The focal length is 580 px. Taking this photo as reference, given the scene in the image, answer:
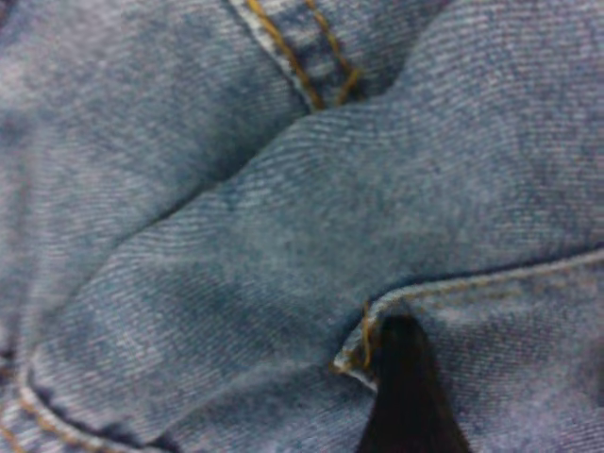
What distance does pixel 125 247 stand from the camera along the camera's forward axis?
110 millimetres

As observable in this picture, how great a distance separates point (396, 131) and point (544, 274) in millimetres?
40

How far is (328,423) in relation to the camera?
0.12 m

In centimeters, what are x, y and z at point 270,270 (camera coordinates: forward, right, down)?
(10.9, -0.7, 0.7)

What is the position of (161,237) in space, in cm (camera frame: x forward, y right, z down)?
(10.9, -2.7, 0.1)

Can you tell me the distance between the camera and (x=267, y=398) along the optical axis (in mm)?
121

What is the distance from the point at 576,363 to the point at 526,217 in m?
0.03

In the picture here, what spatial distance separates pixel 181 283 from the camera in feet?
0.36

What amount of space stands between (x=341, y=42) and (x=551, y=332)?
0.07m

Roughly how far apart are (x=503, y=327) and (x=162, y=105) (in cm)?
7.6

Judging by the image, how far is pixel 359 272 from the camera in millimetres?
109

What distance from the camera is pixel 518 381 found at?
0.11 metres

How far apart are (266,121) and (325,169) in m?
0.02

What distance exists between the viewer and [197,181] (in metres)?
0.11

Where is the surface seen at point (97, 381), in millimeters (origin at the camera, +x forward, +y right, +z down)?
(112, -40, 29)

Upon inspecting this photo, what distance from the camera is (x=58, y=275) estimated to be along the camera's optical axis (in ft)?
0.37

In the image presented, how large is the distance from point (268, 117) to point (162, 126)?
19 mm

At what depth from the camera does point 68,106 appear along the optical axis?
104 mm
